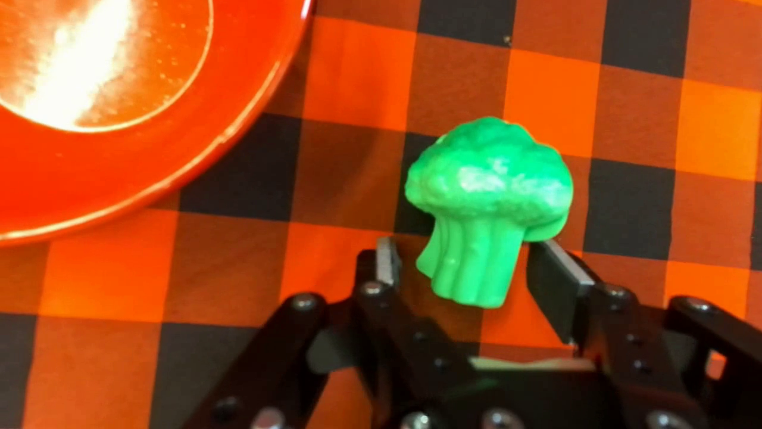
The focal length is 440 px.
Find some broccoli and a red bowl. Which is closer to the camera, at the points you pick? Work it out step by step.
Broccoli: at (488, 182), depth ≈ 12.1 cm
Red bowl: at (141, 78), depth ≈ 16.1 cm
Depths: 12.1 < 16.1
Closer: broccoli
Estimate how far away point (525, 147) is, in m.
0.126
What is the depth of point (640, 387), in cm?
8.1
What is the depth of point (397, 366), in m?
0.094
